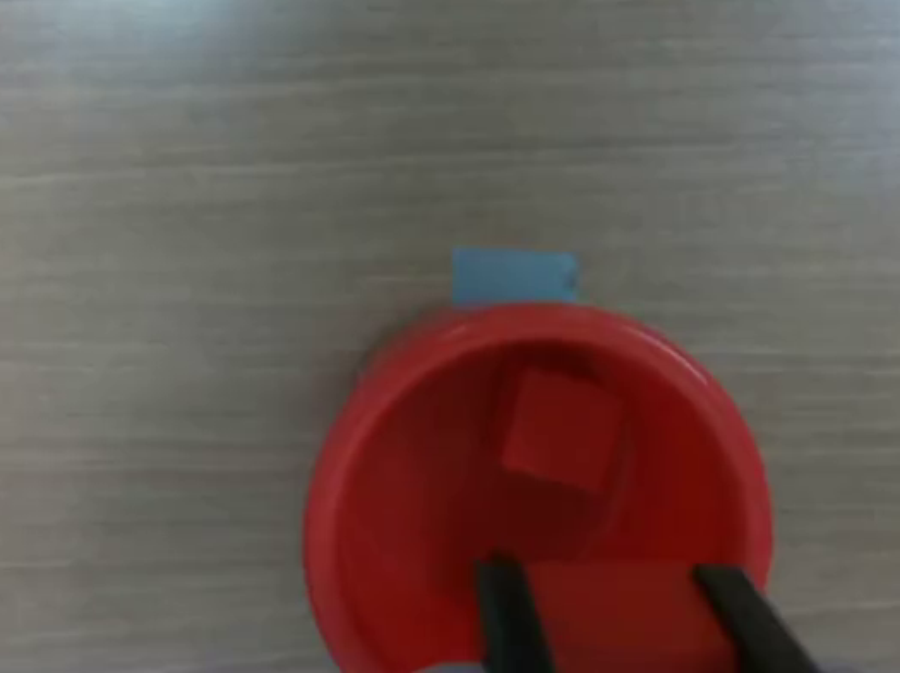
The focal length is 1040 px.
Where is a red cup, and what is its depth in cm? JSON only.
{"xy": [438, 476], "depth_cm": 27.9}
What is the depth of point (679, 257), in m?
0.285
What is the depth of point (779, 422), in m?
0.291
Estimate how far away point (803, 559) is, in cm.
29.5
